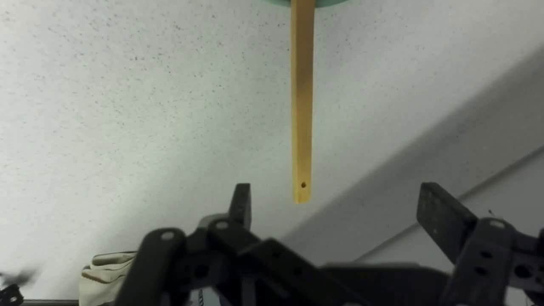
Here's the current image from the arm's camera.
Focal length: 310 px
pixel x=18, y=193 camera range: 38.0 cm
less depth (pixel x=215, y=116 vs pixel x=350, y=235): Pixel x=215, y=116
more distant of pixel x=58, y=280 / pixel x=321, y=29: Pixel x=58, y=280
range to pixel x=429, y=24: 35.8 cm
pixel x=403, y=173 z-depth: 54.9 cm
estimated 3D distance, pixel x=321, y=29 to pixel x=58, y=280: 61.2 cm
